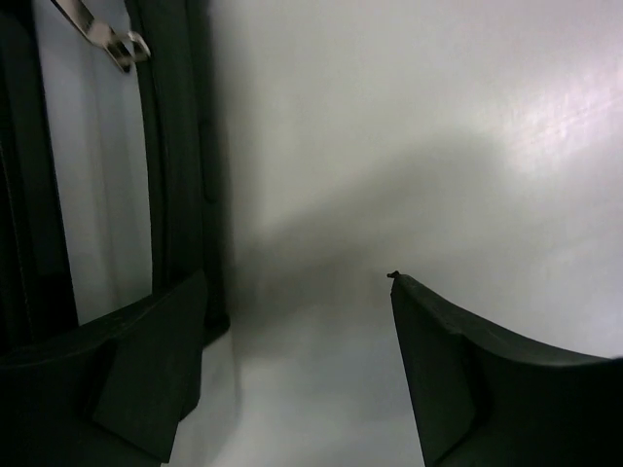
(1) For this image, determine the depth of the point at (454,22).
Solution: 16.1 cm.
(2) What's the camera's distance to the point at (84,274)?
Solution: 12.6 cm.
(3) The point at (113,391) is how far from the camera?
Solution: 8.2 cm.
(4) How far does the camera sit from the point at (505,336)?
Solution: 8.4 cm.
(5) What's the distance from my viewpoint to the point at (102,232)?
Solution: 13.1 cm.
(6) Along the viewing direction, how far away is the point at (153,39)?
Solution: 13.1 cm.
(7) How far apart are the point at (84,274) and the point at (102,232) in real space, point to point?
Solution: 1.6 cm.
